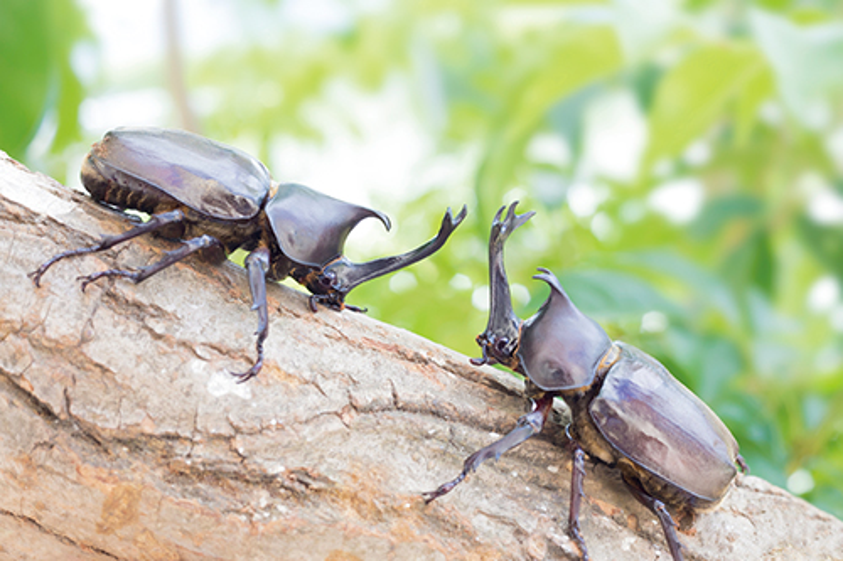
I'd like the distance from the camera to point column 628, row 24. 18.8 cm.
How far is the rhinoceros beetle near column 233, row 216 from point column 14, row 411? 4.2 cm.
Which of the rhinoceros beetle near column 233, row 216 or point column 14, row 411 is the shorter distance from the camera? Point column 14, row 411.
Does point column 68, row 418 lie beyond 20 cm of the camera? No.
From this vantage point, how far off is point column 95, row 455? 11.0 cm.
Point column 628, row 24 to point column 68, row 418, how far? 14.3 cm.
